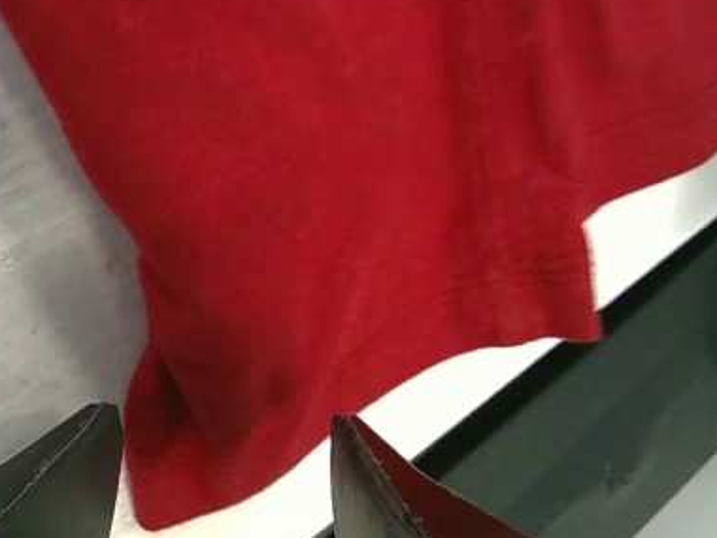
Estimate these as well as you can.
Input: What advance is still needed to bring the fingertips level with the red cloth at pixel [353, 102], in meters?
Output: 0.060
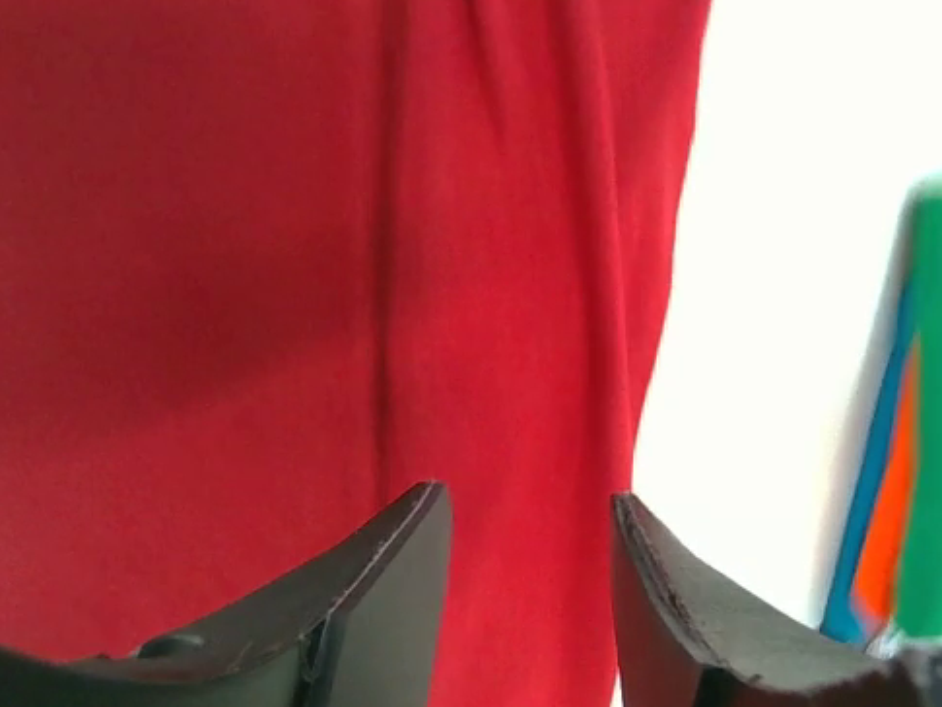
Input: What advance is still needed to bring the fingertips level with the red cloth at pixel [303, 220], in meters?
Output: 0.071
